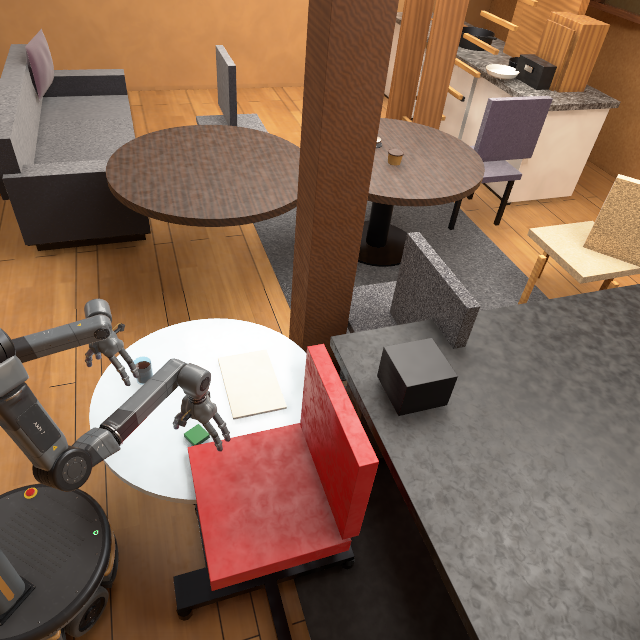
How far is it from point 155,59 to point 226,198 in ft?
12.84

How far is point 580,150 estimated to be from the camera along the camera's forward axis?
4527mm

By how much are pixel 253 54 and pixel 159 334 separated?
16.120ft

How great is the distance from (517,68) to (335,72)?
134.58 inches

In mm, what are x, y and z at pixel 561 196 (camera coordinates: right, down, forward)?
(2205, -1128, 4821)

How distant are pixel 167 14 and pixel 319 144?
4800 millimetres

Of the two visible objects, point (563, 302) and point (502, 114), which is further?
point (502, 114)

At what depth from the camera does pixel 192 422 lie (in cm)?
206.2

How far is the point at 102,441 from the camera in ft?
4.49

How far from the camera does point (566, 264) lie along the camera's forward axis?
3.22m

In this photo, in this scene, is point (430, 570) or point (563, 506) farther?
point (430, 570)

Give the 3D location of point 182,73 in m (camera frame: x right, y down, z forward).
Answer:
(-1.577, -2.828, 6.057)

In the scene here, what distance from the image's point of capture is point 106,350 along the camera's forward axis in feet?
5.86

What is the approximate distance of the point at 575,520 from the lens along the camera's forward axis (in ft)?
5.38

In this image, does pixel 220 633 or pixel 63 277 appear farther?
pixel 63 277

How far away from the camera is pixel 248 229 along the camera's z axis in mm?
4069

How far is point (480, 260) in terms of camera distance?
3990mm

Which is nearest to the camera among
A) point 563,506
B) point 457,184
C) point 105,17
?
point 563,506

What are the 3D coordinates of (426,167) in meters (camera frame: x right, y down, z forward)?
(0.694, -0.993, 3.439)

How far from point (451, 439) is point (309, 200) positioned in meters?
1.08

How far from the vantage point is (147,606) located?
2036 millimetres

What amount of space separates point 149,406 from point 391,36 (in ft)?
4.67

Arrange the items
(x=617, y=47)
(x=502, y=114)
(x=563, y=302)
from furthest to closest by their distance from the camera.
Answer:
(x=617, y=47) → (x=502, y=114) → (x=563, y=302)
